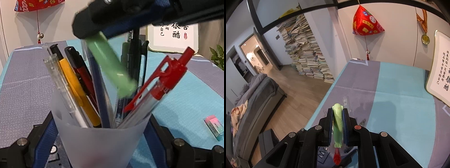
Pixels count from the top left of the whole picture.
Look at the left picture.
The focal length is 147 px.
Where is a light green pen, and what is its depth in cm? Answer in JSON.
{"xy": [112, 67], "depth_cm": 8.7}
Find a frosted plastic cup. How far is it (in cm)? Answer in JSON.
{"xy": [102, 148], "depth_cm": 9.1}
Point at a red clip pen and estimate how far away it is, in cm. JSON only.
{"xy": [164, 81], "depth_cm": 7.1}
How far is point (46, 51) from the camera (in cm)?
37.8
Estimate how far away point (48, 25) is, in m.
0.590
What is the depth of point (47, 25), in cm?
59.0
